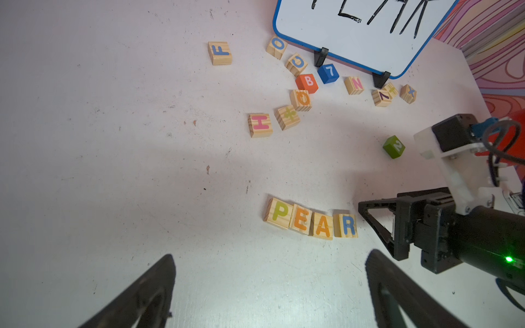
In standard image coordinates, where y grows downward, which of the block near (219,51) or the green cube near (392,146) has the larger y value?
the green cube
Is the right half of the image free of the green cube near (392,146)?
no
In standard pixel coordinates, does the green cube near (392,146) have a larger x-coordinate than the block near (219,51)?
yes
A curtain drawn across the picture starting from the left side would cover which first, the block near (219,51) or the blue cube near (329,75)?
the block
